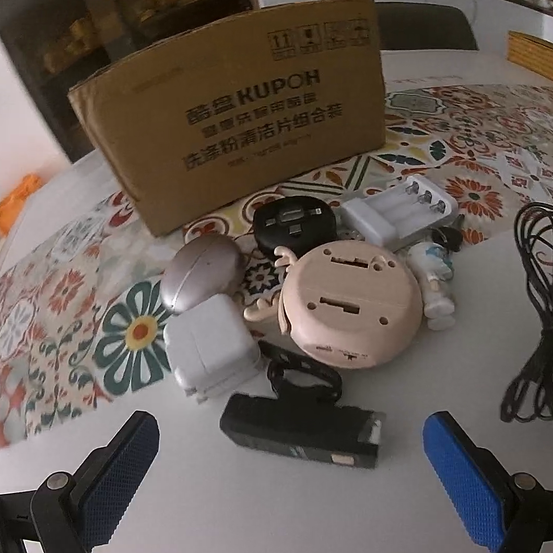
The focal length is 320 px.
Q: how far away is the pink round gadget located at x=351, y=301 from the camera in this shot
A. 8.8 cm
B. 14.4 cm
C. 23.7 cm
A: B
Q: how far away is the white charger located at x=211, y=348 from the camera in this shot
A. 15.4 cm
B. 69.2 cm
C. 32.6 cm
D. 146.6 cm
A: A
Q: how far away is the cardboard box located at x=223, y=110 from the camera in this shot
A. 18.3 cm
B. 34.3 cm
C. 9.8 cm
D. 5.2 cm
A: A
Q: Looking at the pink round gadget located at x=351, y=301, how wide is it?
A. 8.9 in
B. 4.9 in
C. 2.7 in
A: C
